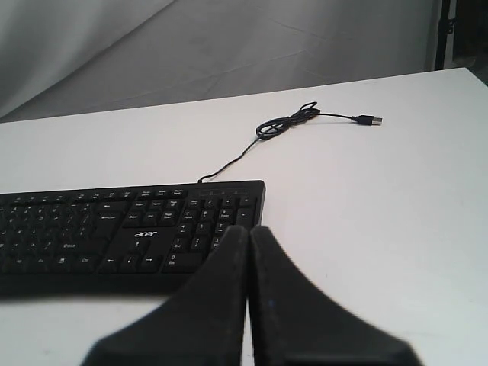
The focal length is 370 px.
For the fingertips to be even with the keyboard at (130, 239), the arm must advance 22.5 centimetres.
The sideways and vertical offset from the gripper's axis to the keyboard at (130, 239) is 11.1 centimetres to the left and 12.4 centimetres down.
